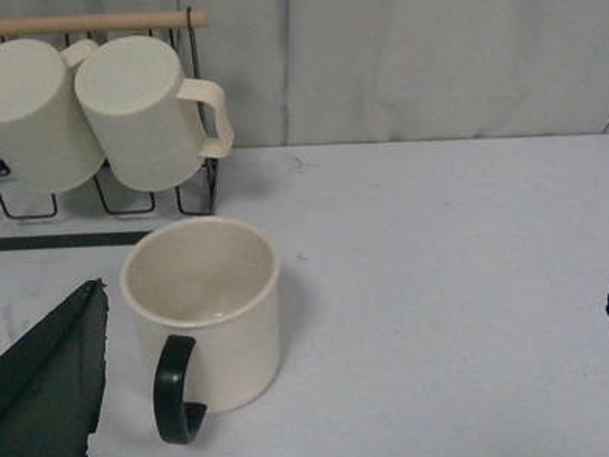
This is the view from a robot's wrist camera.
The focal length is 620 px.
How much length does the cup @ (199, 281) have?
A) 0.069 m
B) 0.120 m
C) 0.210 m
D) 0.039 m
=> B) 0.120 m
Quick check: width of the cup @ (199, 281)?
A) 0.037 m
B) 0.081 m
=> B) 0.081 m
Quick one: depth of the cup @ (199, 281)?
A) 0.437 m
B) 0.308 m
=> A) 0.437 m
